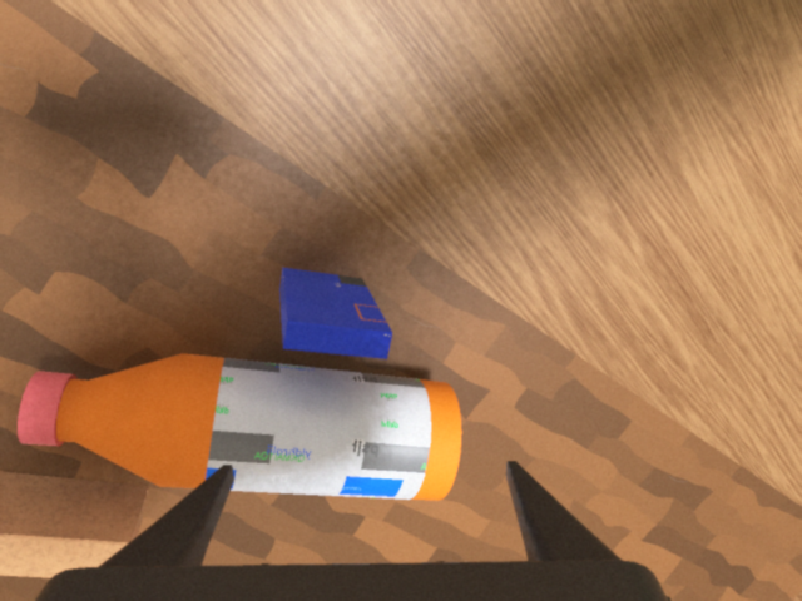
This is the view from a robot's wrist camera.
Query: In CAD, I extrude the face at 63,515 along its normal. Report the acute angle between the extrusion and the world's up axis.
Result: 90 deg
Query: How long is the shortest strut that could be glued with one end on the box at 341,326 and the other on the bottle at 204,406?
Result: 0.029 m
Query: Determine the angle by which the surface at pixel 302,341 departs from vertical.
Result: 90 deg
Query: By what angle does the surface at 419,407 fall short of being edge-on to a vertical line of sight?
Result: 32 deg
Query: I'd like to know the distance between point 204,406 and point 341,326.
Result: 0.071 m
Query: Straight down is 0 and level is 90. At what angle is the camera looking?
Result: 22 deg
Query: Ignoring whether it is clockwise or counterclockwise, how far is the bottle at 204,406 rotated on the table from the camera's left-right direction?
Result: 13 deg
